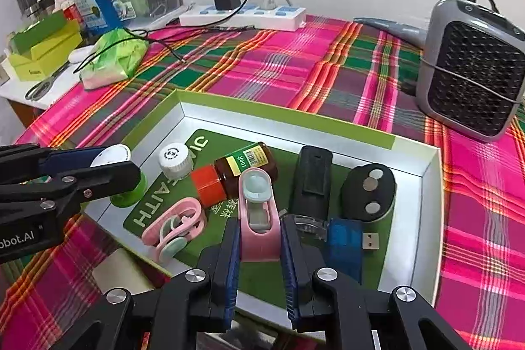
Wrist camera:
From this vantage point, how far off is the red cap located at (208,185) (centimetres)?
16.7

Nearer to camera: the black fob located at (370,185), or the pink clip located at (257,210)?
pink clip

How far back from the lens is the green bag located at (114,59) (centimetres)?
32.6

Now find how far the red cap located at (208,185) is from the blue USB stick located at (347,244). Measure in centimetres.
9.6

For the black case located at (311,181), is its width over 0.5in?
Yes

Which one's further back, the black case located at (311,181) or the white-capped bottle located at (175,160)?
white-capped bottle

